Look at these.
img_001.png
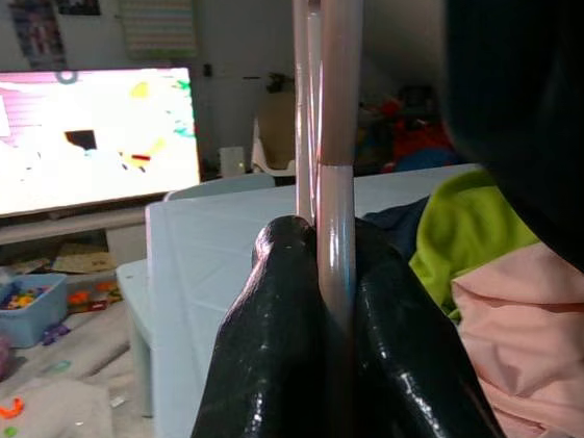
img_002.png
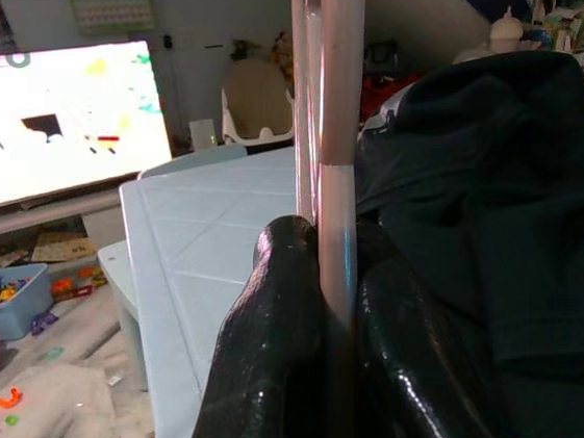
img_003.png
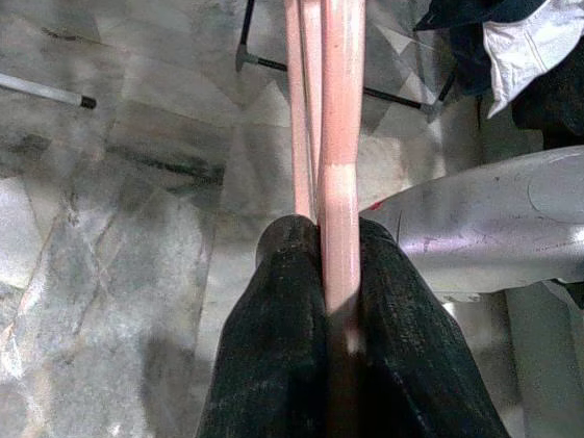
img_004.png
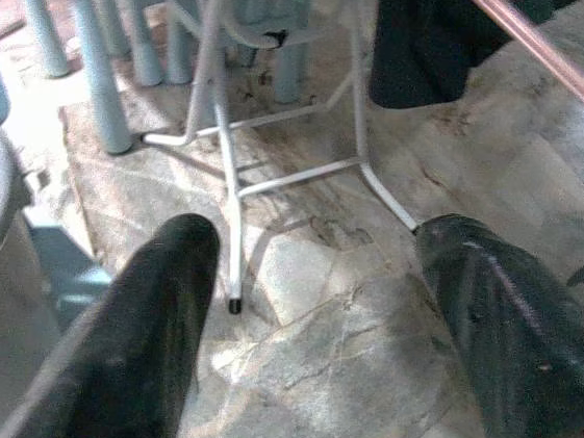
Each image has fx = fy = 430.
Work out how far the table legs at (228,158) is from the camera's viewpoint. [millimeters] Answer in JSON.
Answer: {"answer_mm": 837}
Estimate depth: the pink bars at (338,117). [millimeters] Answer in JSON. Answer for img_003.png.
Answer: {"answer_mm": 66}
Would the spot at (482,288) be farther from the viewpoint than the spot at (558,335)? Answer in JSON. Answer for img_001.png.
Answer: {"answer": true}
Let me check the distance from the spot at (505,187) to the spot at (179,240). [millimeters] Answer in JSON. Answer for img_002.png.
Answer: {"answer_mm": 325}
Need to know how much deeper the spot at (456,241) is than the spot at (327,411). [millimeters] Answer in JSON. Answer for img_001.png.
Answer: {"answer_mm": 280}
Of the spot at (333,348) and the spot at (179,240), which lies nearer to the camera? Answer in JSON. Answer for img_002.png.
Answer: {"answer": "spot at (333,348)"}
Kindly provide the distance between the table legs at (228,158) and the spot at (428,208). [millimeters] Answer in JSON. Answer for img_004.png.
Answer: {"answer_mm": 570}
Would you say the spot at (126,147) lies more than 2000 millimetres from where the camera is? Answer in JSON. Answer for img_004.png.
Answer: {"answer": false}
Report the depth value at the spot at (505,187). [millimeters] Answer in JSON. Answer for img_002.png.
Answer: {"answer_mm": 248}
